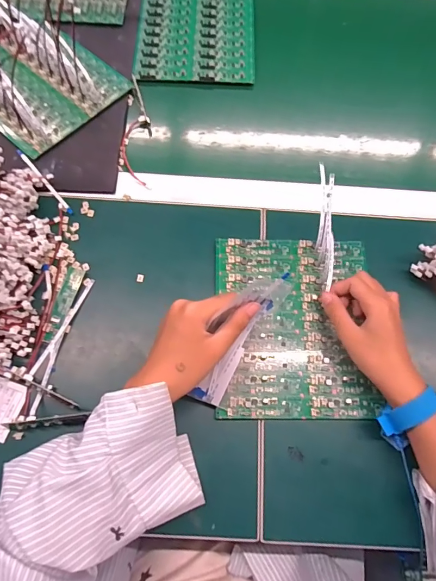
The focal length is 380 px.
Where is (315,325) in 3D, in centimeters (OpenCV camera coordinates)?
(10.5, 3.8, 40.9)

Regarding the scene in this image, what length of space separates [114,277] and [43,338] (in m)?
0.097

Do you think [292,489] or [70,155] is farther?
[70,155]

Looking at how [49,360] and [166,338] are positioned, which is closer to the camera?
[166,338]

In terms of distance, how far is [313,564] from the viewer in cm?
41.3

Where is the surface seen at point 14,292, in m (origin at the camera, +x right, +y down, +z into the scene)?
(-0.214, 0.001, 0.394)

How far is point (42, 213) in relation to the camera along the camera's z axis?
17.37 inches

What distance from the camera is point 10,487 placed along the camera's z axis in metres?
0.327

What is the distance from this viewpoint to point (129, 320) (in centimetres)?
41.4

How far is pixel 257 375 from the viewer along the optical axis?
39.0 centimetres

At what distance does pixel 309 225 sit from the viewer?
44.7 centimetres

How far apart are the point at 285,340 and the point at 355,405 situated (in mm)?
93

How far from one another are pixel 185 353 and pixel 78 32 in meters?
0.517

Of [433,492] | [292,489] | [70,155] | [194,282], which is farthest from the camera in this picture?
[70,155]

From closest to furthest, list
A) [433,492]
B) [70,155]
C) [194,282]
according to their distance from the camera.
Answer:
[433,492]
[194,282]
[70,155]

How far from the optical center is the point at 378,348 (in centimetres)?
35.1

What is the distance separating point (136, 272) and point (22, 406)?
17.8cm

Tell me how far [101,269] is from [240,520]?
0.293 metres

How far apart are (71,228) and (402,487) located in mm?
437

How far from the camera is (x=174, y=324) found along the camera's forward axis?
32.8cm

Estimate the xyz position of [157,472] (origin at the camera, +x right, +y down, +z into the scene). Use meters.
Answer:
(-0.053, 0.159, 0.333)

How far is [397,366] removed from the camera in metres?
0.347

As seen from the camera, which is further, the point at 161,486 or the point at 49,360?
the point at 49,360
